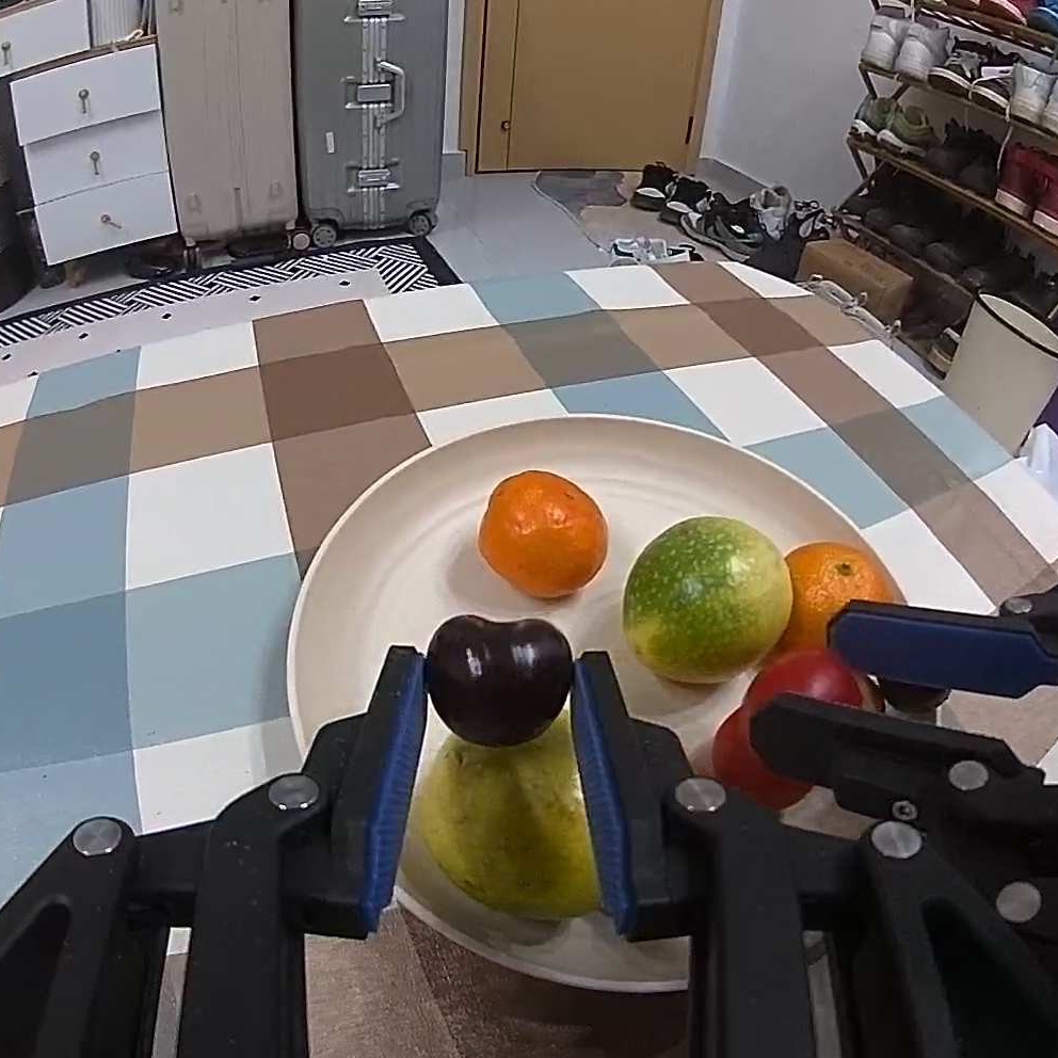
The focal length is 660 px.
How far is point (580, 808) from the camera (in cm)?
12.4
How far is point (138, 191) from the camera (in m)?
1.267
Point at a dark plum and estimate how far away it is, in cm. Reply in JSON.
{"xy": [496, 684], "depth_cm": 11.5}
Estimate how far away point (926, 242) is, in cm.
125.8
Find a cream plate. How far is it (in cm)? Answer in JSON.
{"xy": [396, 567], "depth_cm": 21.8}
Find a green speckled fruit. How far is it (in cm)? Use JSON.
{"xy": [709, 587], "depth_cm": 17.5}
